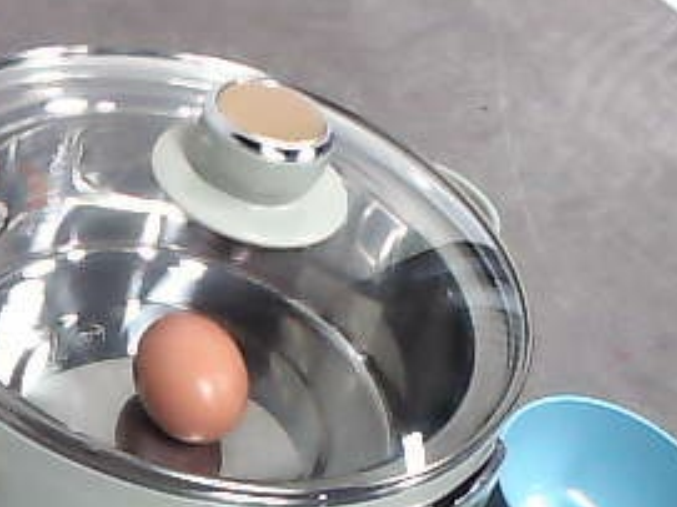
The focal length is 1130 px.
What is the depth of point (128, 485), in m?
0.33
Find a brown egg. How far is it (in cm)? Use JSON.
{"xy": [193, 378], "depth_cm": 43.2}
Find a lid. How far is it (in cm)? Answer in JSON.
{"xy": [71, 196], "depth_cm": 45.6}
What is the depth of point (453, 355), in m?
0.46
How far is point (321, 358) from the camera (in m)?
0.51
